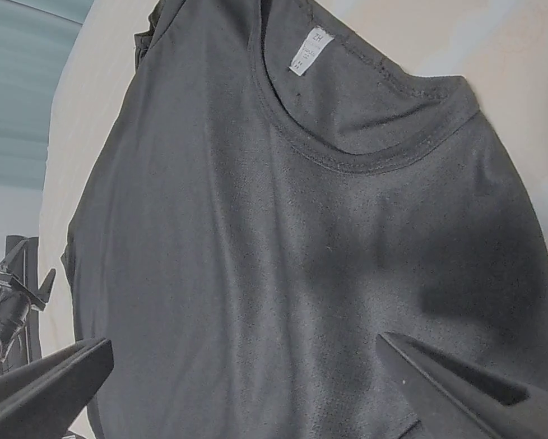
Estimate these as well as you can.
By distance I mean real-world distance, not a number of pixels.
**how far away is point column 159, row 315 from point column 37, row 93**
about 1950 mm

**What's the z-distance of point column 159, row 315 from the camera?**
about 252 mm

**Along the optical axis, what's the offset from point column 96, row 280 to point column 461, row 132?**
about -261 mm

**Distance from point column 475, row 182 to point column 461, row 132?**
about 21 mm

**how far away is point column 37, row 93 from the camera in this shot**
about 1349 mm

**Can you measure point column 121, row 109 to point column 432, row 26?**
about 375 mm

